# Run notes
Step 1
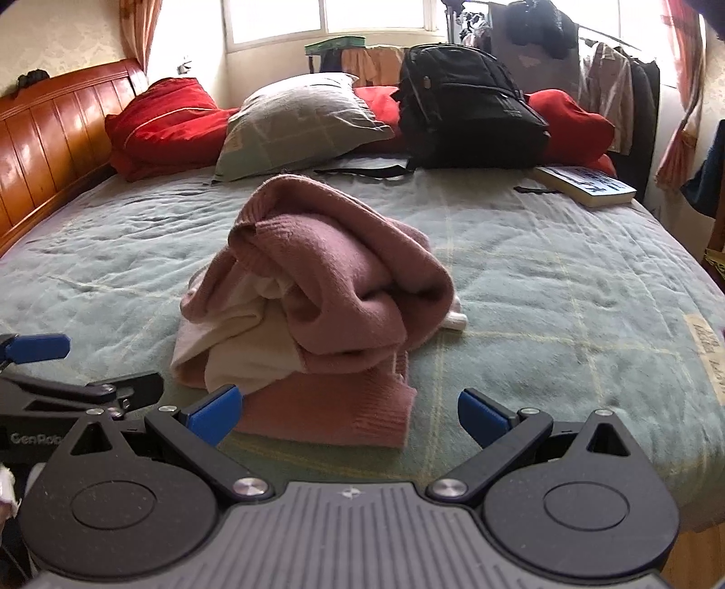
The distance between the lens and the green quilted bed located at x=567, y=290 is 347 mm.
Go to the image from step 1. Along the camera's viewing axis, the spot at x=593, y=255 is 411 mm out.
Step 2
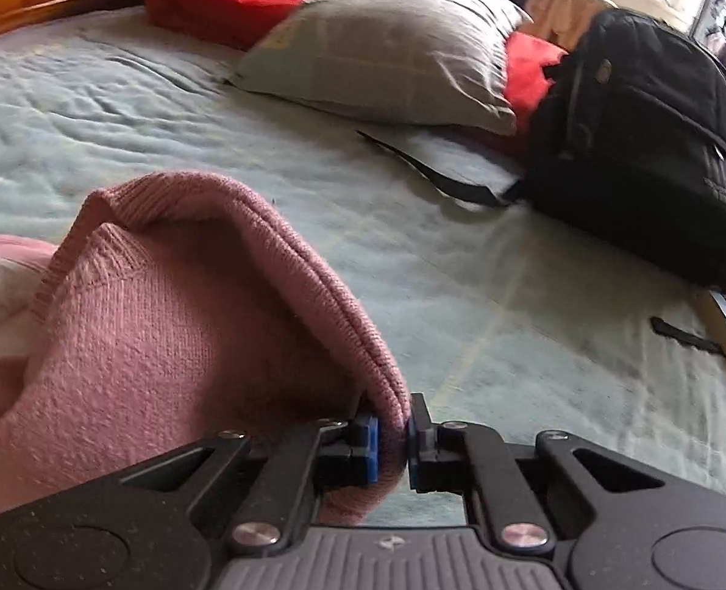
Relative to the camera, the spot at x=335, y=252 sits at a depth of 397 mm.
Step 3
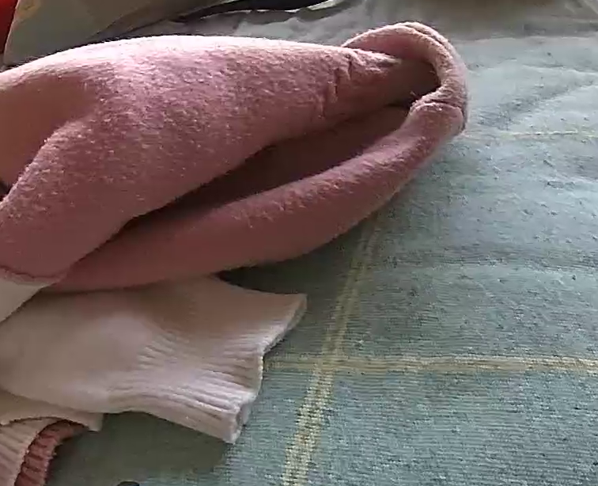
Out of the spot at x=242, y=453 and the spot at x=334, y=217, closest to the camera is the spot at x=242, y=453.
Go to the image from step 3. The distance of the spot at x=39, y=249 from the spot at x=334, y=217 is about 110 mm.
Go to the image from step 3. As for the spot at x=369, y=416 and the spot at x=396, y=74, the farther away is the spot at x=396, y=74.
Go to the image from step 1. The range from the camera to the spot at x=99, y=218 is 692 mm.
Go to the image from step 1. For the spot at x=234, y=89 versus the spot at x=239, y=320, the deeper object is the spot at x=234, y=89.
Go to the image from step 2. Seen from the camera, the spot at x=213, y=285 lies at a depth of 140 mm.
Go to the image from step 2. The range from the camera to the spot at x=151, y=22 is 892 mm.
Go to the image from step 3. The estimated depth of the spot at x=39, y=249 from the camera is 197 mm.
